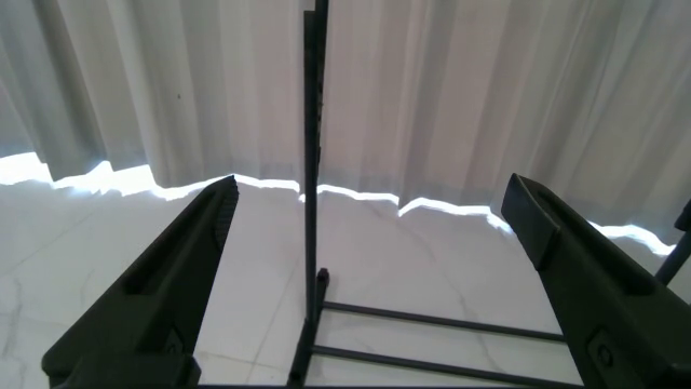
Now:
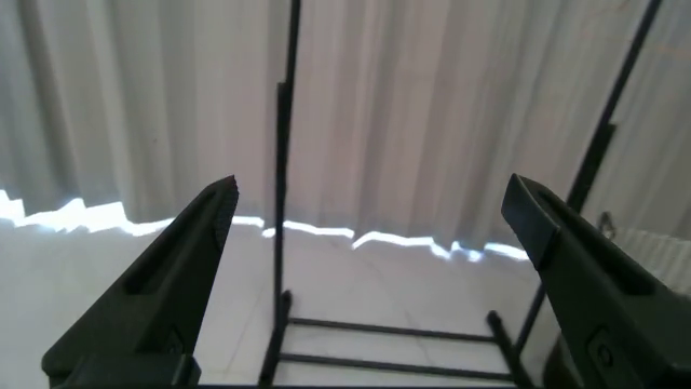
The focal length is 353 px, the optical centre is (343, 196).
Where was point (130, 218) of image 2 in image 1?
[159, 183]
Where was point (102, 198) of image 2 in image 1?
[130, 160]
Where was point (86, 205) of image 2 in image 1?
[114, 169]
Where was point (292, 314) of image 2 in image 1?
[327, 298]
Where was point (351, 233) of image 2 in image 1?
[396, 199]
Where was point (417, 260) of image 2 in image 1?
[472, 234]
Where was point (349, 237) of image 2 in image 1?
[394, 202]
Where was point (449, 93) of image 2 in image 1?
[527, 29]
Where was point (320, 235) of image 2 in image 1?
[361, 200]
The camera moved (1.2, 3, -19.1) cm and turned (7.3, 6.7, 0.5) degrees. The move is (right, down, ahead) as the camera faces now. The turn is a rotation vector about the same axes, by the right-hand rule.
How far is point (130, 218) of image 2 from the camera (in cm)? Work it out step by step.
Match in image 1: (159, 183)
Lens distortion: small
Without the rotation = (159, 183) rotated by (-7.3, -6.7, -0.5) degrees = (102, 231)
Parallax in x = 102 − 130 = -28 px
Pixels from centre = 102 − 343 = -241 px
Depth = (focal length × move right − pixels from centre × move ahead) / parallax = (353 × 1.2 − (-241) × (-19.1)) / (-28) = (423.6 − 4603.1) / (-28) = -4179.5 / (-28) = 149.3 cm
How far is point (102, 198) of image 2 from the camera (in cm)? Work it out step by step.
Match in image 1: (130, 160)
Lens distortion: small
Without the rotation = (130, 160) rotated by (-7.3, -6.7, -0.5) degrees = (70, 206)
Parallax in x = 70 − 102 = -32 px
Pixels from centre = 70 − 343 = -273 px
Depth = (focal length × move right − pixels from centre × move ahead) / parallax = (353 × 1.2 − (-273) × (-19.1)) / (-32) = (423.6 − 5214.3) / (-32) = -4790.7 / (-32) = 149.7 cm
